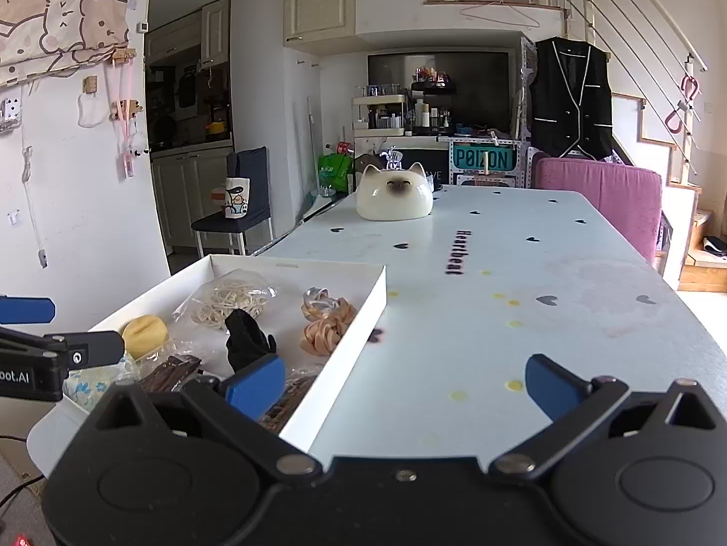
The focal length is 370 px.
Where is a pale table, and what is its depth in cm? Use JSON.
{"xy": [551, 298], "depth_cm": 46.4}
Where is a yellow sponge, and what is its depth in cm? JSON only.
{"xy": [144, 331], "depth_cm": 32.0}
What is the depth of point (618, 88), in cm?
168.3
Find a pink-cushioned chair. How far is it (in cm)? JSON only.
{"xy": [601, 198], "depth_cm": 176.0}
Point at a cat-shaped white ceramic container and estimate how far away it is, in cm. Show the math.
Pixel: (394, 199)
Opposite edges: (355, 194), (431, 191)
Span in the image = √((431 - 355)² + (194 - 191)²) = 76 px
Real span ≈ 17.1 cm
Depth = focal length × real span / span in the image = 370 × 17.1 / 76 = 83.3 cm
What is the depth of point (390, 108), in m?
2.153
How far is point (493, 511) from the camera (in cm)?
4.5
